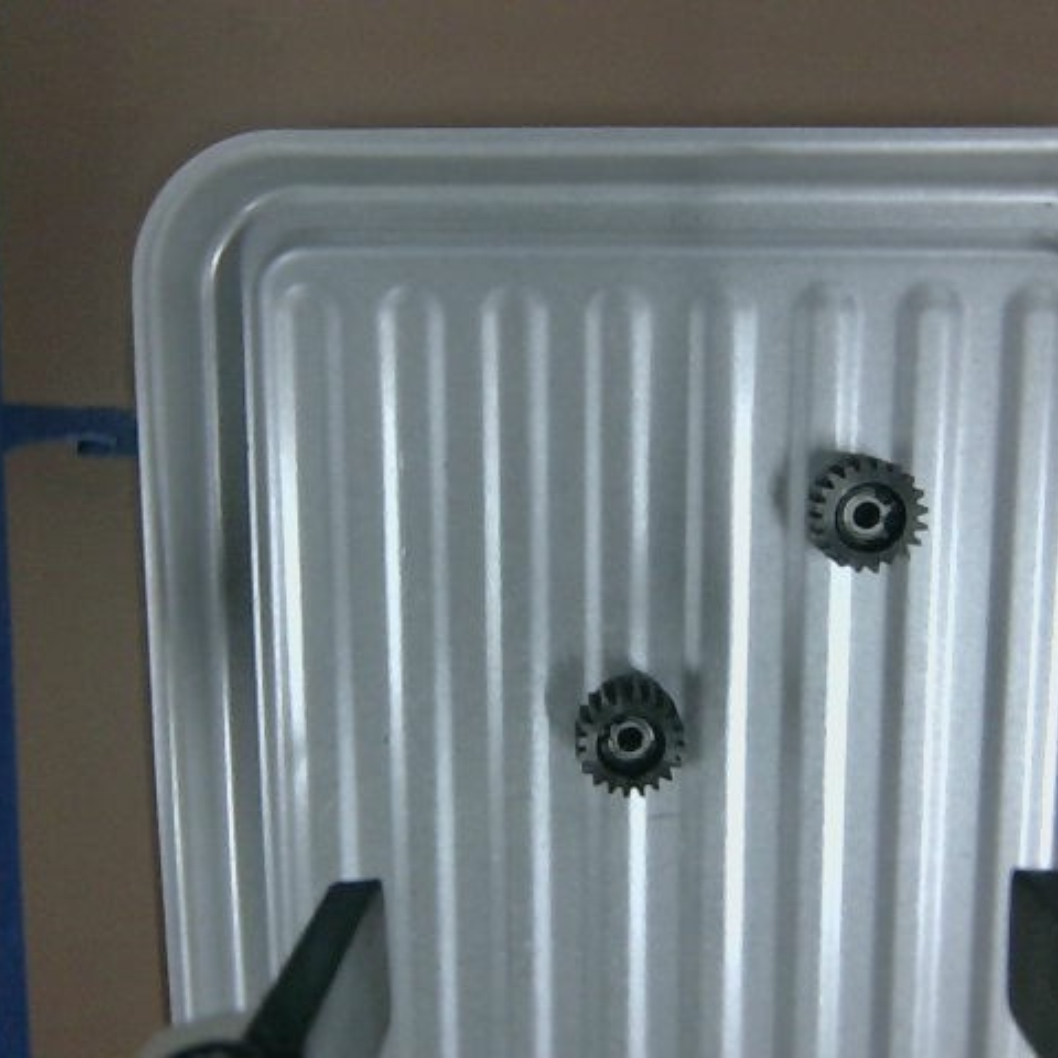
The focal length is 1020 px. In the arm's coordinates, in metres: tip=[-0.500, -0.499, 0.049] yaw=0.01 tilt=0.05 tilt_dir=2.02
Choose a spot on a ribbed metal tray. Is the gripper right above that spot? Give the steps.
Ribbed metal tray: pixel (214, 552)
Going straight down, the gripper lands at: (680, 797)
Offset right in the image ≈ -0.094 m
Offset up in the image ≈ 0.053 m
Image right, in the arm's axes = (cos(yaw), sin(yaw)) = (cos(0.01), sin(0.01)) = (1.000, 0.010)
Image up, in the arm's axes = (-sin(yaw), cos(yaw)) = (-0.010, 1.000)
Move = offset right × image right + offset up × image up = -0.094 × (1.000, 0.010) + 0.053 × (-0.010, 1.000) = (-0.095, 0.052) m
New position = tip + move = (-0.500, -0.499) + (-0.095, 0.052) = (-0.595, -0.447) m
Length of the move = √((-0.095)² + 0.052²) = 0.108 m
Lined up (within 0.02 m)? 0.108 ≥ 0.02, so no
